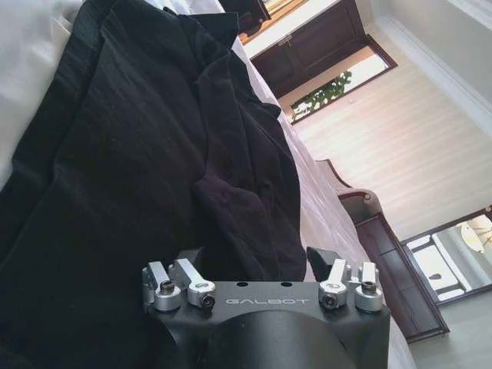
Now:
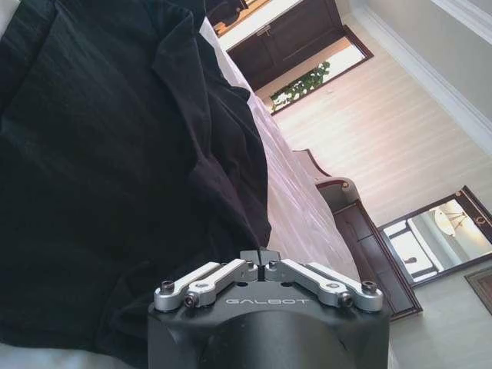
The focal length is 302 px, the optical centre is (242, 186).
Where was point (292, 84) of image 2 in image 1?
[313, 93]
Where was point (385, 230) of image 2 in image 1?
[408, 244]
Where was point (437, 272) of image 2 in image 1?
[463, 291]
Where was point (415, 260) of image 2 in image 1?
[439, 276]
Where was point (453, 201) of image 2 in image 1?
[483, 216]
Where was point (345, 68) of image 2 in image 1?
[367, 77]
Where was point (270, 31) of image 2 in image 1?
[292, 40]
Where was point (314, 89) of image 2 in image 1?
[335, 99]
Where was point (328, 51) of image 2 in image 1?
[350, 60]
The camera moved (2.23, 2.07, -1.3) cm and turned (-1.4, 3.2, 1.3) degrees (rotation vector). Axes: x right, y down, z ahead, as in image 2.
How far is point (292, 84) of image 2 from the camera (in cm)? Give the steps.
Match in image 1: (313, 93)
Lens distortion: small
With the camera's turn undone = (313, 93) rotated by (1.4, -3.2, -1.3) degrees = (294, 85)
Parallax in x = 294 - 292 = 2 px, too small to triangulate
Depth by eye ~ 537.3 cm
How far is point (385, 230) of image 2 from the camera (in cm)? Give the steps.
Match in image 1: (408, 244)
Lens distortion: small
With the camera's turn undone = (408, 244) rotated by (1.4, -3.2, -1.3) degrees = (387, 231)
Parallax in x = 387 - 385 = 2 px, too small to triangulate
Depth by eye ~ 331.7 cm
